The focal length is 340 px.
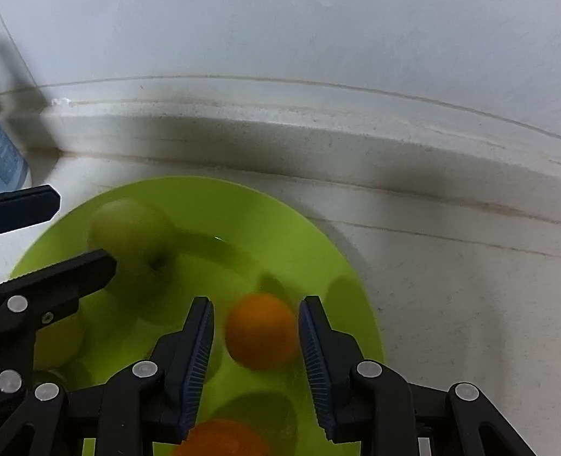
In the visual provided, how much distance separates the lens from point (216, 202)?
0.184m

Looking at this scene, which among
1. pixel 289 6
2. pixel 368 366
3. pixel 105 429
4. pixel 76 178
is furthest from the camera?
pixel 76 178

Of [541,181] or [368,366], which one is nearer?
[368,366]

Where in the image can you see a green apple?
(132, 244)

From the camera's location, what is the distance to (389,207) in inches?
7.92

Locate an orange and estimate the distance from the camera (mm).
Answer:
(259, 331), 113 mm

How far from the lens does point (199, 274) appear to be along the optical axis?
17.6cm

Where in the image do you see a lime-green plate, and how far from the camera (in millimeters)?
(251,212), 180 millimeters

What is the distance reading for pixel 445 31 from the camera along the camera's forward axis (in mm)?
125

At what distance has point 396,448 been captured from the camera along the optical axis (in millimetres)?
52

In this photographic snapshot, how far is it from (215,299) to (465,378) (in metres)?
0.141

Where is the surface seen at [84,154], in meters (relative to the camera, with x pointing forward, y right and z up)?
(0.237, -0.160, 0.060)

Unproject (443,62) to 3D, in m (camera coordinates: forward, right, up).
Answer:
(0.139, 0.084, 0.081)

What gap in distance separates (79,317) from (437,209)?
21.7 centimetres

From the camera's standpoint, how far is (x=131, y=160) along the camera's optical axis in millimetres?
230

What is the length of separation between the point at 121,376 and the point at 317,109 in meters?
0.162

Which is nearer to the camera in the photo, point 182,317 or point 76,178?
point 182,317

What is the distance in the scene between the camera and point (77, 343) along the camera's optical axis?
0.138 meters

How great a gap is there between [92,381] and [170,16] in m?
0.199

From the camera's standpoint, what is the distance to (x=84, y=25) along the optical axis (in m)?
0.149
